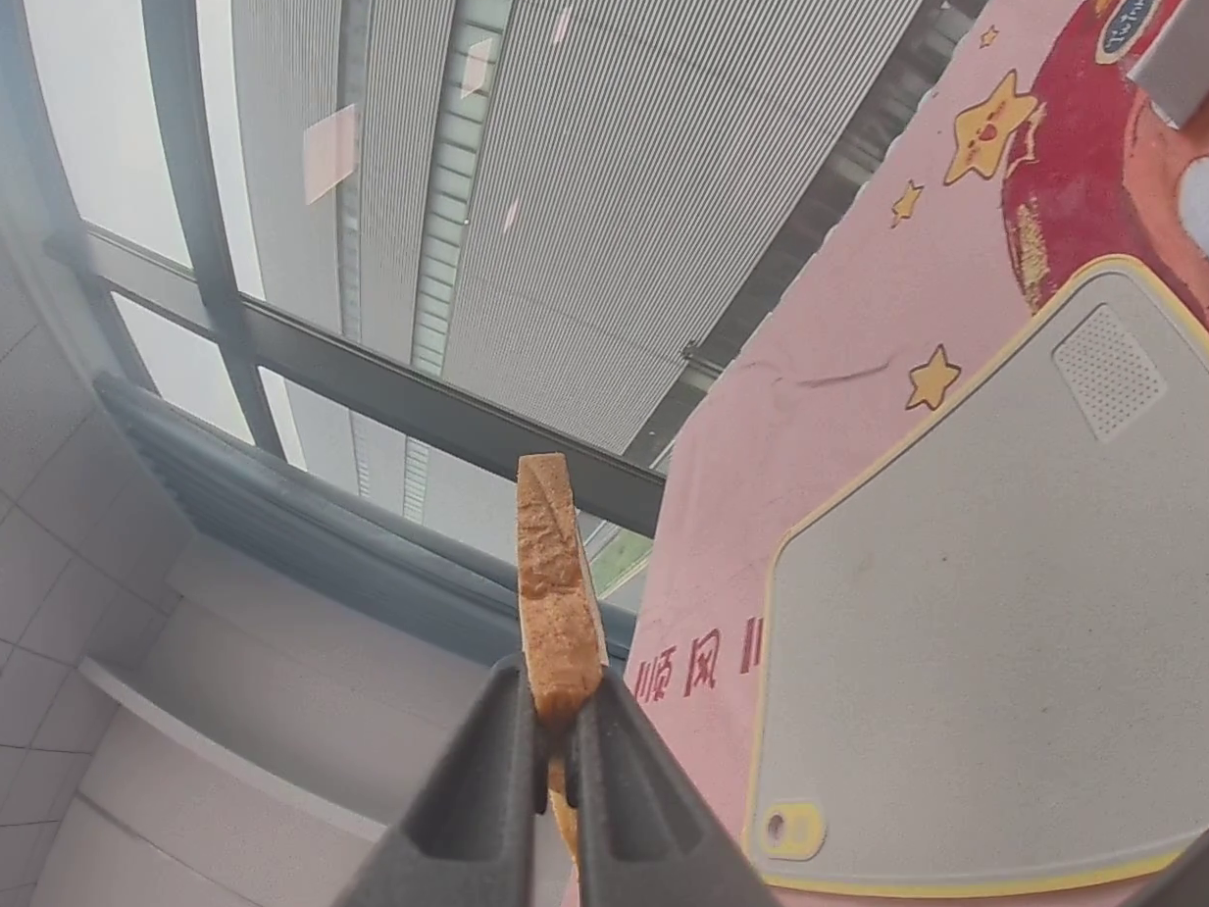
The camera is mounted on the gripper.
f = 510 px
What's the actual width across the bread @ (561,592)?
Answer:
My estimate is 1.4 cm.
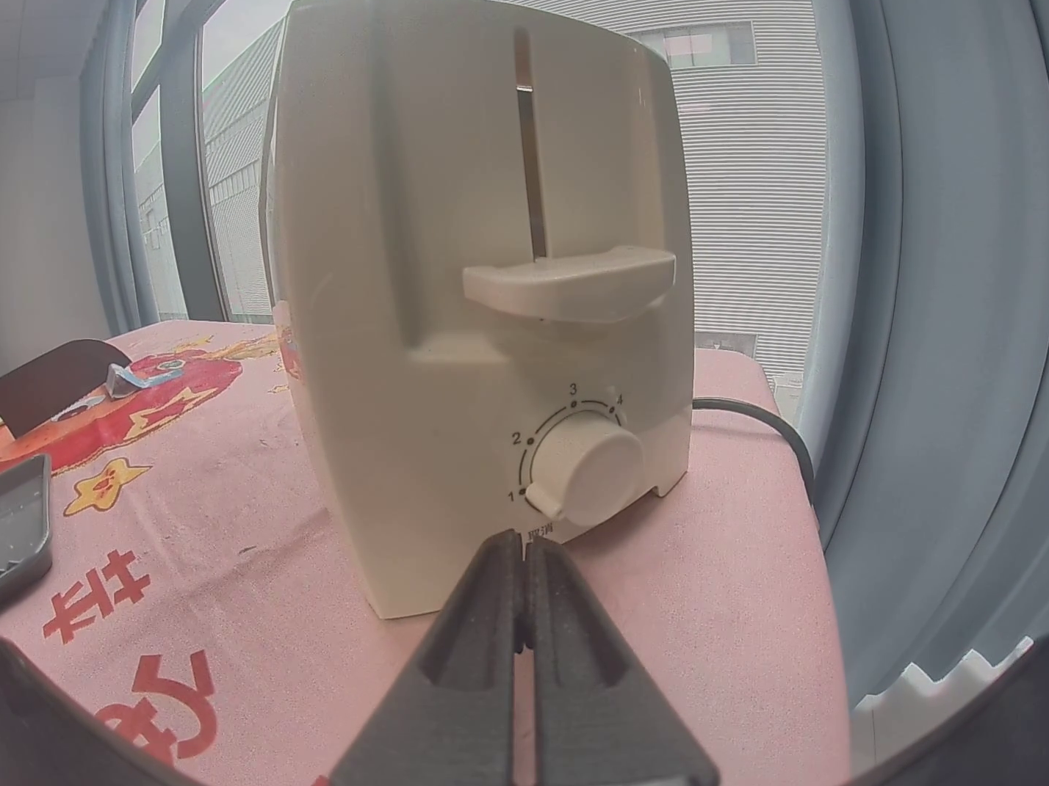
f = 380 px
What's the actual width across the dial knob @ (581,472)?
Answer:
My estimate is 3.3 cm.
